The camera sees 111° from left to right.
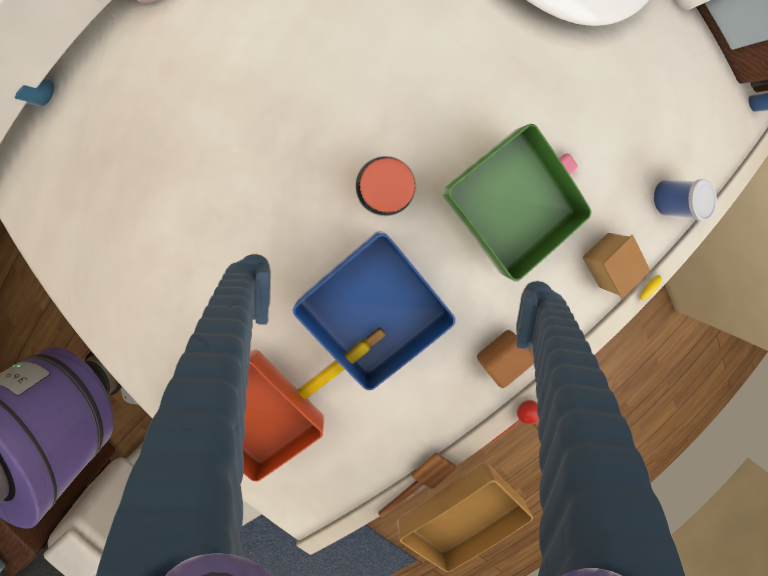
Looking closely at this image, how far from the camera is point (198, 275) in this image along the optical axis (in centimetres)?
51.5

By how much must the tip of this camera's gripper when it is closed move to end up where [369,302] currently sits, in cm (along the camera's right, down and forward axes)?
(-2.7, 1.1, 18.9)

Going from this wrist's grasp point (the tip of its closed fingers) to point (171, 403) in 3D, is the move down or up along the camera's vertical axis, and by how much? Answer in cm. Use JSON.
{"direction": "down", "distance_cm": 2.4}

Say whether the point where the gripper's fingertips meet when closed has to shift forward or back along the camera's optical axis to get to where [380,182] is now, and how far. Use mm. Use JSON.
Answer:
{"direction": "forward", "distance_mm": 117}

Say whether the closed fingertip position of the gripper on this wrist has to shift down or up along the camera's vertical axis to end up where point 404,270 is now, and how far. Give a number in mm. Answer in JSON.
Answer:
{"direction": "up", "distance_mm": 28}

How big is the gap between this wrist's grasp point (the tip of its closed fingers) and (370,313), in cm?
19.5

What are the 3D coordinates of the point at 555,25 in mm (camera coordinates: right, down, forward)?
(258, -395, 470)

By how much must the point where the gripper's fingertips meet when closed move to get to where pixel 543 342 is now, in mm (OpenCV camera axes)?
(74, 21, -109)

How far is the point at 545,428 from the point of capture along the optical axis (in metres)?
0.135

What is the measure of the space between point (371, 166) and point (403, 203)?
5.3 centimetres

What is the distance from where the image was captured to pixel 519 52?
47.8 centimetres

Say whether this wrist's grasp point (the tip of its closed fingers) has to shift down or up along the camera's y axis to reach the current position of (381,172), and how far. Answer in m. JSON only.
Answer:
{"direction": "up", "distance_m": 0.132}

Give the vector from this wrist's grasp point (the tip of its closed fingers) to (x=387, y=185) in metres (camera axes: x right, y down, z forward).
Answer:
(-0.005, -0.118, 0.119)

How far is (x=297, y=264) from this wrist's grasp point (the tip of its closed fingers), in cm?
25.5

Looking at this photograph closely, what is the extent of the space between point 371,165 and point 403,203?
0.054m

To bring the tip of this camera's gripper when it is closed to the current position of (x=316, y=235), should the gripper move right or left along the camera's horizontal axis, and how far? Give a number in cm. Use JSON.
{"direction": "left", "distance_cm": 9.8}

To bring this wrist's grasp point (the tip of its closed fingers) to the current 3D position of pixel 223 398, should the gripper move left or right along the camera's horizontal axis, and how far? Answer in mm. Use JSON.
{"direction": "left", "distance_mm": 52}

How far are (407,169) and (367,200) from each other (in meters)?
0.055

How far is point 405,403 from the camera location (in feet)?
1.902

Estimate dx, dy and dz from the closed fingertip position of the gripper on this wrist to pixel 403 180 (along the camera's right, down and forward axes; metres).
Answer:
(0.012, -0.124, 0.119)
